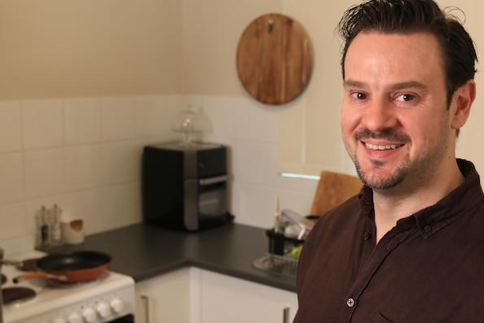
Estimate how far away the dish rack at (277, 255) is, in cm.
259.6
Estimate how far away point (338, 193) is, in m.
2.82
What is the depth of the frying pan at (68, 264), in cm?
243.4
